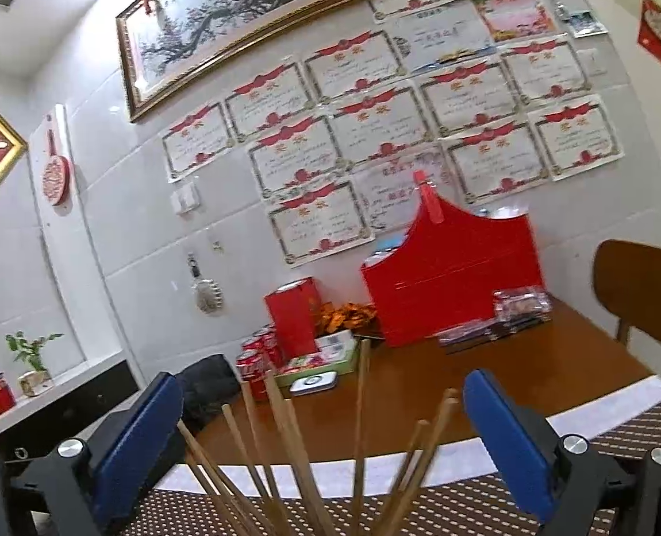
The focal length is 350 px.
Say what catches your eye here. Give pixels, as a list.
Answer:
- chair (651, 291)

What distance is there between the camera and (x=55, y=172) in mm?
1161

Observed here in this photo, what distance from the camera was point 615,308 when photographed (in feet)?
2.067

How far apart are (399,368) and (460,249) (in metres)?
0.288

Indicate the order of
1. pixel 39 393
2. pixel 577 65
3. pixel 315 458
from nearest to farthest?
1. pixel 315 458
2. pixel 577 65
3. pixel 39 393

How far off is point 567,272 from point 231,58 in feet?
4.057

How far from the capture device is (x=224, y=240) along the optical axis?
3.641 feet

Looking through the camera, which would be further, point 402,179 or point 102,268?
point 102,268

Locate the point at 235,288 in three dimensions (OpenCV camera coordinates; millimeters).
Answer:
(-308, 66, 1130)

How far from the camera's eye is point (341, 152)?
0.974 meters

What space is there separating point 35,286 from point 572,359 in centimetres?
191.0

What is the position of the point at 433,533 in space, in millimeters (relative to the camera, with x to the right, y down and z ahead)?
(104, 265, 270)

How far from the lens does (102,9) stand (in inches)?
42.24

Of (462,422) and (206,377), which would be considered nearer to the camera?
(462,422)

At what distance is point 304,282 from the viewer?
994 mm

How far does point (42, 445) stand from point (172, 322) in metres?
0.702

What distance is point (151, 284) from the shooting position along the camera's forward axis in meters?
1.221

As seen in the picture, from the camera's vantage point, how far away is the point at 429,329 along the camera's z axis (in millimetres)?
805
